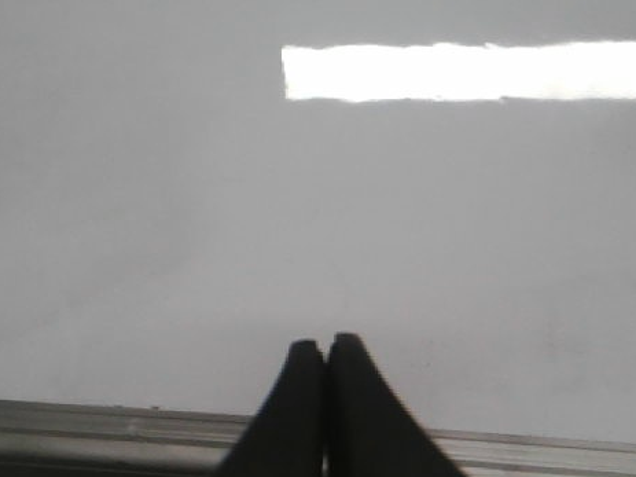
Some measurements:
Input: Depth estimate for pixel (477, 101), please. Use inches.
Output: 10.4
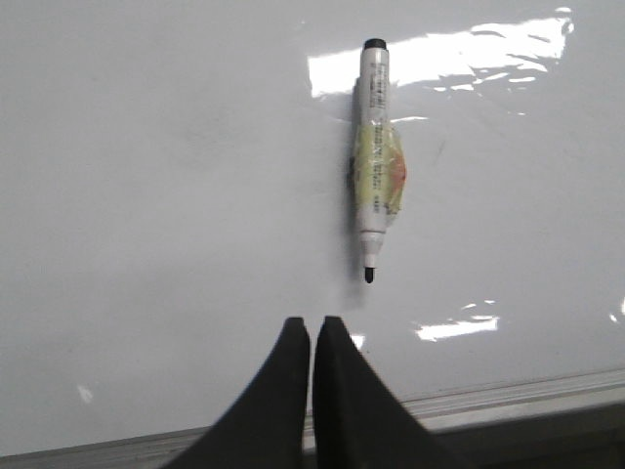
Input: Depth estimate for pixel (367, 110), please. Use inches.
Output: 10.0
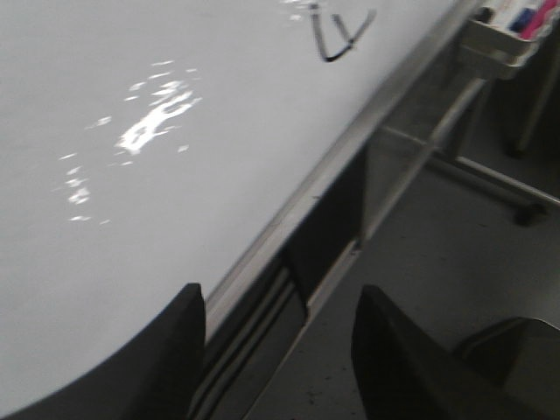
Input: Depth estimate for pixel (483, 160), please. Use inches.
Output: 49.3
